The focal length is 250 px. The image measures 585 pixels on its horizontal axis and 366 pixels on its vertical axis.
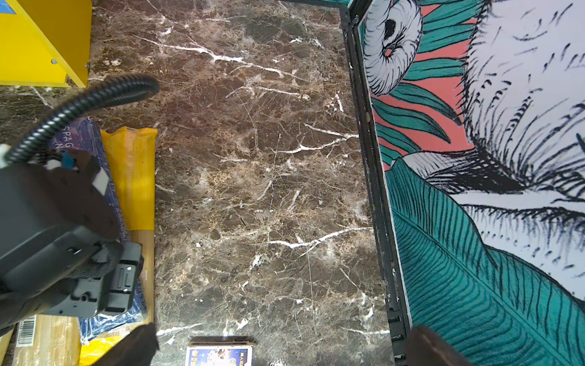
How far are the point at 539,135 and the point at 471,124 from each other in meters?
0.087

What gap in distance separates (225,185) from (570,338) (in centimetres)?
46.8

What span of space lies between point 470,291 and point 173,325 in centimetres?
44.8

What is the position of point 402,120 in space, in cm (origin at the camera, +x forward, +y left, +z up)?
(52.7, -22.1, 11.7)

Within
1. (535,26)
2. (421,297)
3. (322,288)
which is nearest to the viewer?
(535,26)

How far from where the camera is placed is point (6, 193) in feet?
0.415

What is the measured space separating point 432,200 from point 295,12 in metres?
0.459

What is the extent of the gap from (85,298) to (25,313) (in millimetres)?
66

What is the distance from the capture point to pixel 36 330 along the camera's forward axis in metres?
0.292

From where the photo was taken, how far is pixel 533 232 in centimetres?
31.4

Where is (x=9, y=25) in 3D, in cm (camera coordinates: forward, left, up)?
(39.3, 45.9, 23.8)

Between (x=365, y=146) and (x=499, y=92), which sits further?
(x=365, y=146)

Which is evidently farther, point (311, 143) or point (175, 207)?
point (311, 143)

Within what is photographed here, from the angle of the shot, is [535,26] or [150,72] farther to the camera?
[150,72]

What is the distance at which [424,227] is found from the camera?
0.473 metres

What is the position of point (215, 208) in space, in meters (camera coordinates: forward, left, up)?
(0.419, 0.130, -0.041)

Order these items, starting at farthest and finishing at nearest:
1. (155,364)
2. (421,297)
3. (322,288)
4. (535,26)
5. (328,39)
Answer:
(328,39)
(421,297)
(322,288)
(155,364)
(535,26)

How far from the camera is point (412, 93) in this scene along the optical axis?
50.1 centimetres

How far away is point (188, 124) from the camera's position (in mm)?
443

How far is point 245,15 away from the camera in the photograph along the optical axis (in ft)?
1.743

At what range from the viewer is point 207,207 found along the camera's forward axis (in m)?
0.415

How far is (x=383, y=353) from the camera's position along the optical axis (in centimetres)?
43.3

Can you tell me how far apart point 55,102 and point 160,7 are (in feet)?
0.821
